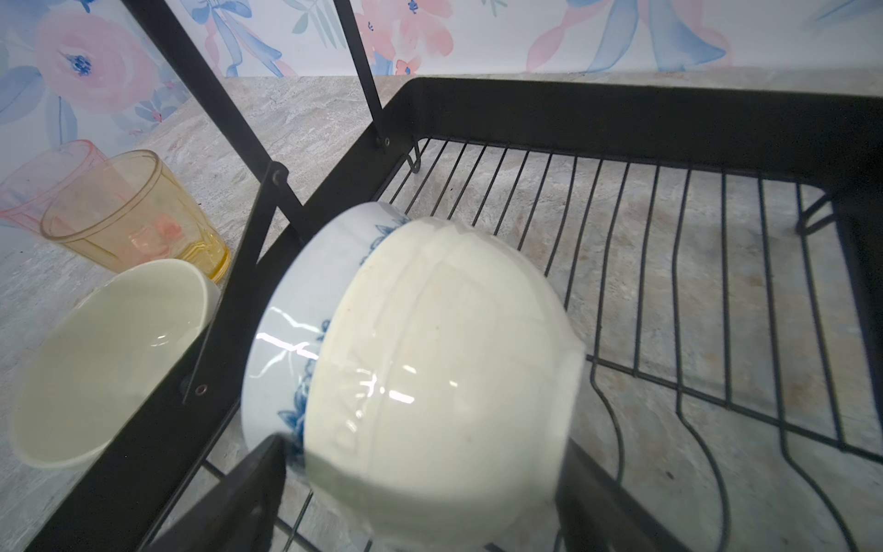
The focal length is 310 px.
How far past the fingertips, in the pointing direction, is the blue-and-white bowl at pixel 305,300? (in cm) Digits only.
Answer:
1.4
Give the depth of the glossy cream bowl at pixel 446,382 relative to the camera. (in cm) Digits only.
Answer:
7.4
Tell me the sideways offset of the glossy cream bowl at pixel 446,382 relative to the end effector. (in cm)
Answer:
right 0.8
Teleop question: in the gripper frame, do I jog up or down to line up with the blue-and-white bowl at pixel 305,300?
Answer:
up
